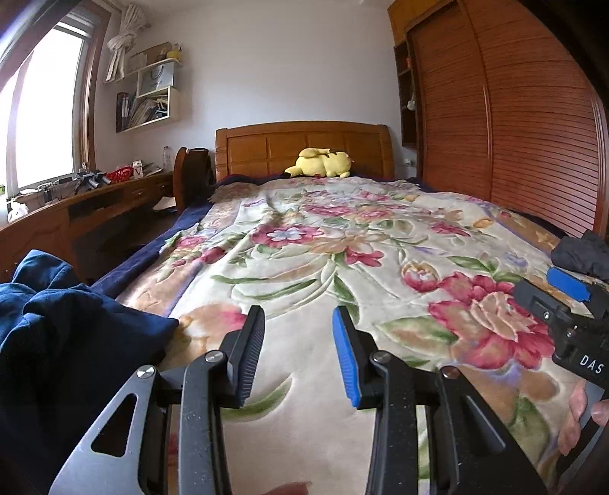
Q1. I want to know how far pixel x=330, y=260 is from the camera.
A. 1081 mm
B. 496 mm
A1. B

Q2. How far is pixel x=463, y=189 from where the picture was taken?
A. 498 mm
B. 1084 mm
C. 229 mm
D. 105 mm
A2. B

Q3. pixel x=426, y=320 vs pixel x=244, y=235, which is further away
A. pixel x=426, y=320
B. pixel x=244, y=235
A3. B

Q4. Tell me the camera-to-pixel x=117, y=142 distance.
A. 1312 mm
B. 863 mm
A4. A

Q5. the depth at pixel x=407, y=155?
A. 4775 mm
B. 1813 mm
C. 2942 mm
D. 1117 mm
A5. B

